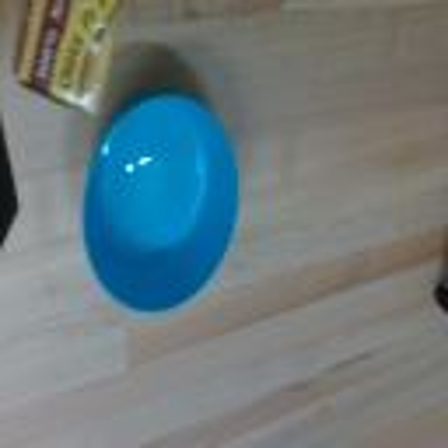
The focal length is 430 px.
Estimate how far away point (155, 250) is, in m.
0.428
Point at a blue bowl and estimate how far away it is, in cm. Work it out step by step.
Position in the image: (162, 201)
Edge pixels: (85, 203), (236, 203)
Apparent span = 236 - 85 = 151 px
Actual span ≈ 13.7 cm
Distance = focal length · actual span / apparent span = 430 · 13.7 / 151 = 39.0 cm
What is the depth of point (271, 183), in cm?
43.5
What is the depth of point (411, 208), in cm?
51.4
